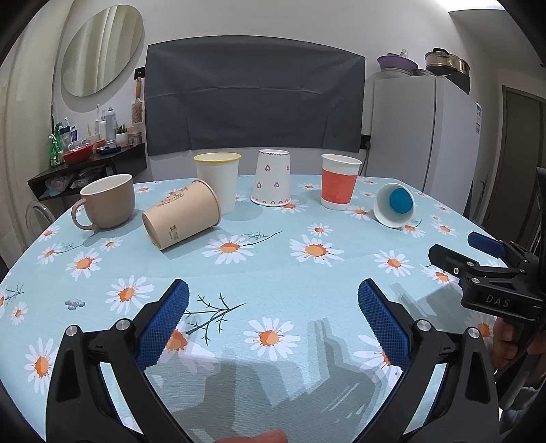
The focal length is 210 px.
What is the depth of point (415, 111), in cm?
70.3
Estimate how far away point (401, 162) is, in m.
0.878
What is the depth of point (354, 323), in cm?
15.5
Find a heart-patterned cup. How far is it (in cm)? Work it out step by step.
Position in the image: (272, 182)
Edges: (270, 149), (270, 206)
Apparent span = 206 - 149 = 57 px
Physical span ≈ 9.7 cm
Distance = focal length · physical span / apparent span = 210 · 9.7 / 57 = 35.7 cm
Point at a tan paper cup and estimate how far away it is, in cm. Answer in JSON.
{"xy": [192, 210], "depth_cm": 23.7}
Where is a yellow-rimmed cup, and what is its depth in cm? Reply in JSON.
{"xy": [217, 168], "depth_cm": 28.1}
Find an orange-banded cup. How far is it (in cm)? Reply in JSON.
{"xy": [340, 169], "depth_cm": 32.4}
